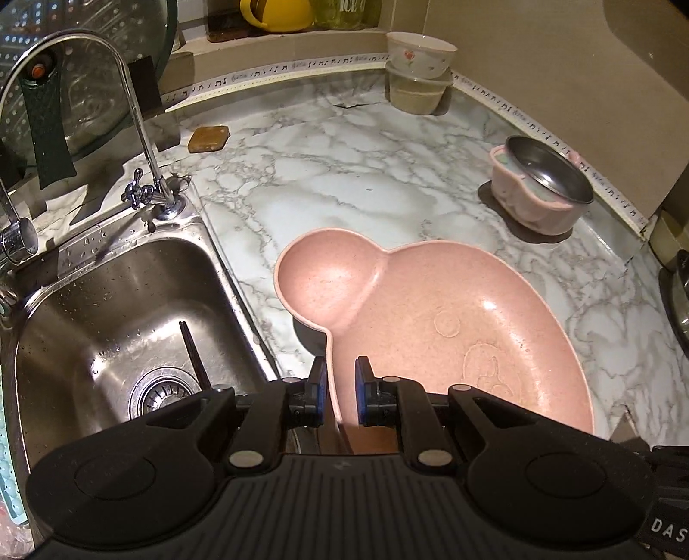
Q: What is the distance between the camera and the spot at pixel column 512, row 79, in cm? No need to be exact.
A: 36
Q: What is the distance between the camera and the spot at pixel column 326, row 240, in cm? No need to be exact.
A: 20
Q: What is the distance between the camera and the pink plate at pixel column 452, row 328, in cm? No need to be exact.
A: 20
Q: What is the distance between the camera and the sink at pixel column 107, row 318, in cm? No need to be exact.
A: 33
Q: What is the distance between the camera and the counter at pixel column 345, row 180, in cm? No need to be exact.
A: 35
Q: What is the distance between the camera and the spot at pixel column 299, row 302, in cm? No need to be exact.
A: 19
